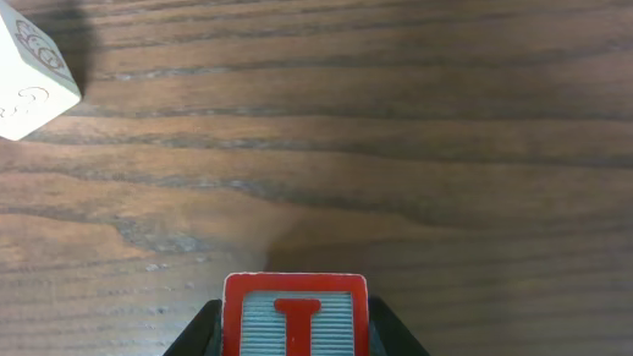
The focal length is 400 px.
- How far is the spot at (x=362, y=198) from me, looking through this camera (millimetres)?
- That's 126 millimetres.
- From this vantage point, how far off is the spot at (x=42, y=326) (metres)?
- I'd estimate 0.121 metres.
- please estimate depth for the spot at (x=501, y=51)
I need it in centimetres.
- Roughly 13.4 centimetres.
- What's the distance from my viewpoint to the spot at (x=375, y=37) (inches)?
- Looks like 5.4 inches.
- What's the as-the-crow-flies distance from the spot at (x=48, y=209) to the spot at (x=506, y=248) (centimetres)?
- About 14.9 centimetres apart.
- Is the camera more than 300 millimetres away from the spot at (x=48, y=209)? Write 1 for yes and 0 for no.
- 0
